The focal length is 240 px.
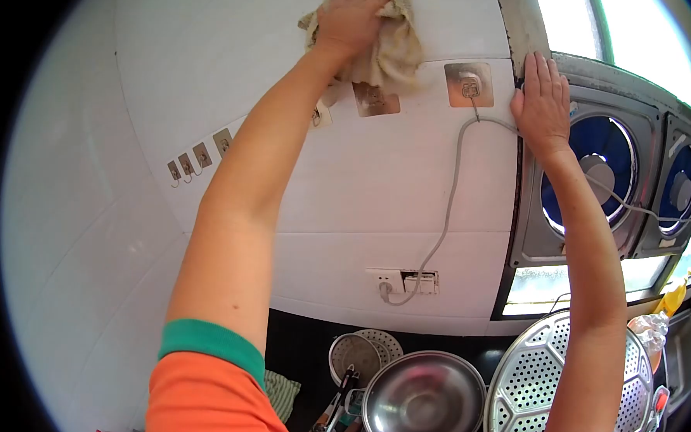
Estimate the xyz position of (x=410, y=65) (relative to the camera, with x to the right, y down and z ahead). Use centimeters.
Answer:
(8.2, -20.4, 26.6)

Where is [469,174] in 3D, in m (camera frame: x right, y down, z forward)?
(0.186, -0.066, 0.324)

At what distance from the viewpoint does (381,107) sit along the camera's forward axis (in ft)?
1.085

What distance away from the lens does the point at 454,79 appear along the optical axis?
0.877ft

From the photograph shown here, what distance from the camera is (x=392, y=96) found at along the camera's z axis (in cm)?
31.5

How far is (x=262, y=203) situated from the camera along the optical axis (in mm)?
175

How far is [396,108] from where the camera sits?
0.325m

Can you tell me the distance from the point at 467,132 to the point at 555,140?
0.417ft

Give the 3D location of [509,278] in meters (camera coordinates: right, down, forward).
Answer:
(0.356, 0.133, 0.421)

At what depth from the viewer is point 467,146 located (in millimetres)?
302

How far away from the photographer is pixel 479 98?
267 mm

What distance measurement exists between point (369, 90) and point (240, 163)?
9.71 inches

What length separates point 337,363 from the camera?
0.648m

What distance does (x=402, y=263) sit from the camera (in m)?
0.505

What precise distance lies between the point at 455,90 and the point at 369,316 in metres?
0.589

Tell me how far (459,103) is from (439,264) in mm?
328
